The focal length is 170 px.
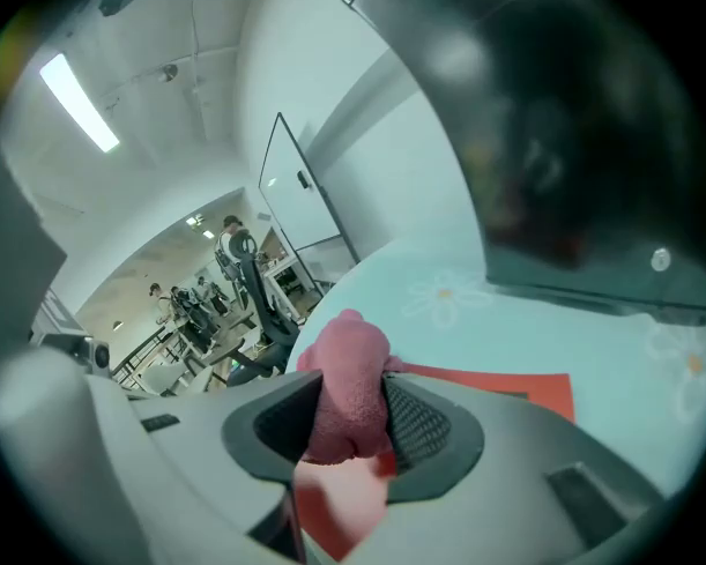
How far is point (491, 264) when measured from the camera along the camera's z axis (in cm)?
19.2

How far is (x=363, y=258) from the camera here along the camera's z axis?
5.112 ft

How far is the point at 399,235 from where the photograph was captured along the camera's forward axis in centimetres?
110.4

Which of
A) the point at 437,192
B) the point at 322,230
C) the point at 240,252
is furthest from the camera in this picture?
the point at 322,230

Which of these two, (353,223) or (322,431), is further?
(353,223)

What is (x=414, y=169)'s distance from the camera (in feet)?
2.491

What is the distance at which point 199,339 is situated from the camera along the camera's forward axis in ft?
9.798

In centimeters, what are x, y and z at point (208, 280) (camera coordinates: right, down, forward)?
(-344.2, -6.2, 347.0)

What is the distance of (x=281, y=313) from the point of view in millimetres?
1109

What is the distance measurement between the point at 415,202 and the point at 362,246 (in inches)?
26.13

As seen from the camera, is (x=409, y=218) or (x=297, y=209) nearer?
(x=409, y=218)

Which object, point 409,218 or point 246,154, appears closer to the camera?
point 409,218

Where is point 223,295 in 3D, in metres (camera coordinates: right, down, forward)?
(-3.114, 0.301, 3.637)

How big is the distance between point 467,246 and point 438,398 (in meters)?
0.412

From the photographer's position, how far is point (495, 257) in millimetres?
183

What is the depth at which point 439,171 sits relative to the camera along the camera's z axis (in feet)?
2.211

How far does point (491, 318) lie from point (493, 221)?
120mm

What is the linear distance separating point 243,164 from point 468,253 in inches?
126.70

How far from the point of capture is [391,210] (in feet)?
3.396

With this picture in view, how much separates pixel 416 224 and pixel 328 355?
1007mm

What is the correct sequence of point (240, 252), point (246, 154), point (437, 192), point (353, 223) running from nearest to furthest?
1. point (437, 192)
2. point (240, 252)
3. point (353, 223)
4. point (246, 154)

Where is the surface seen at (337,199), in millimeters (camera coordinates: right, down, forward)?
(-121, -672, 1330)

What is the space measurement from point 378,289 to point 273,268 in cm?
221.3
